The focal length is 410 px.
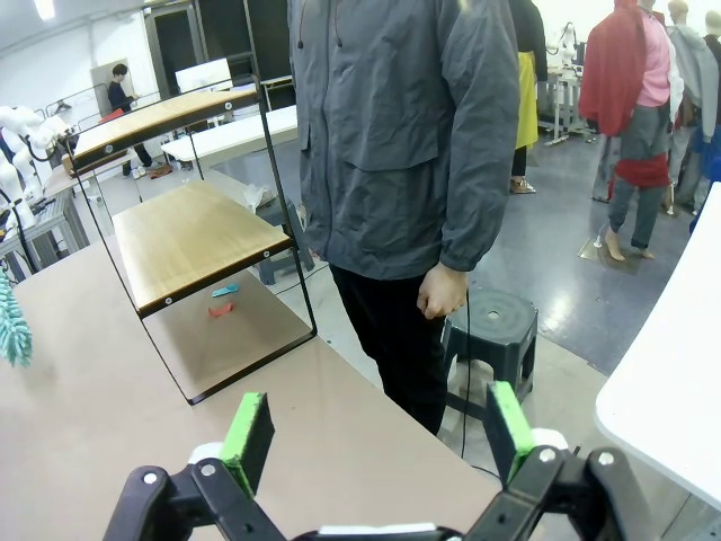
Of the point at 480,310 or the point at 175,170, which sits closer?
the point at 480,310

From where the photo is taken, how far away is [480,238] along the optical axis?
2.055 feet

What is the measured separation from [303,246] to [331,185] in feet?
5.623

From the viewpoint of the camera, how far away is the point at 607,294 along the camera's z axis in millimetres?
1818

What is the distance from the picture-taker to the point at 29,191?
208.7 cm

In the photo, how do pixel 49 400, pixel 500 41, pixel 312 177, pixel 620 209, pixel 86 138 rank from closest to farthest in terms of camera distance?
pixel 86 138 → pixel 500 41 → pixel 49 400 → pixel 312 177 → pixel 620 209

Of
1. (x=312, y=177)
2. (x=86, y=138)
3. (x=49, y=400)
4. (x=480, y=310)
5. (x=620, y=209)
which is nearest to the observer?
(x=86, y=138)

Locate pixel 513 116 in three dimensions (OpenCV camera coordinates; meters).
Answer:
(0.225, -0.245, 0.536)

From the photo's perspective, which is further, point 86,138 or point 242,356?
point 242,356

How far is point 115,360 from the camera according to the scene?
58.2 centimetres

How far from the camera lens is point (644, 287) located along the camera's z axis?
1806 mm

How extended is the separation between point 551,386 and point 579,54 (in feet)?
13.930

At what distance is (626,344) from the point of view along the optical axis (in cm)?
152.0

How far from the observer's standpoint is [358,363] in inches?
65.97

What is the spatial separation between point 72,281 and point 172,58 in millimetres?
5853

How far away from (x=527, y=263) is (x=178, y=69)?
19.021 feet

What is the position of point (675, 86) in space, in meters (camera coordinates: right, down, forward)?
(1.540, -0.962, 1.376)

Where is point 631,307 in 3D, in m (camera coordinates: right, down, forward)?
(1.352, 0.121, 1.710)

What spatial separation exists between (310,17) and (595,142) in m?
4.626

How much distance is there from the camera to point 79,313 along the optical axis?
0.711 meters

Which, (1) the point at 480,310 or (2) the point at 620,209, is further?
(2) the point at 620,209

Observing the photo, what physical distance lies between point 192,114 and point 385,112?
0.315 metres

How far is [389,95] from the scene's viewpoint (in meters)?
0.561
